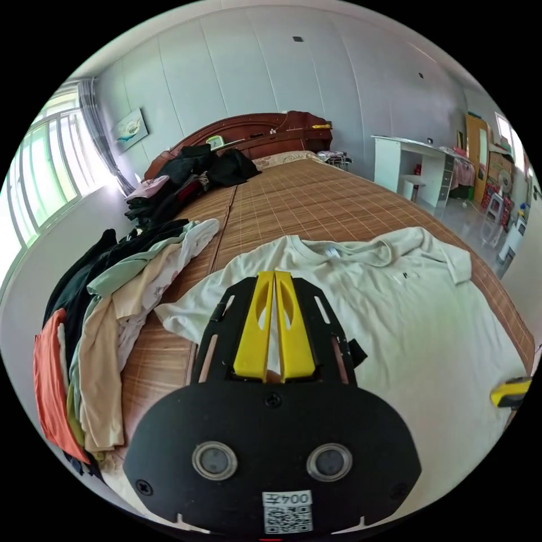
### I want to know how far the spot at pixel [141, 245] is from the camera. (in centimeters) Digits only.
39.6

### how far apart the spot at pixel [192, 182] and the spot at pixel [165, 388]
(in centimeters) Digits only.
134.7

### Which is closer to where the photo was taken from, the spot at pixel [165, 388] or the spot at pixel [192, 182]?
spot at pixel [165, 388]

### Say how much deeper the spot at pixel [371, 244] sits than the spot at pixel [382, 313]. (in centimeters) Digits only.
6.5

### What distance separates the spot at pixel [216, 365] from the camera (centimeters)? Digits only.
6.1

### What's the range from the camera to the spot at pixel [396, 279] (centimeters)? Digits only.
26.3

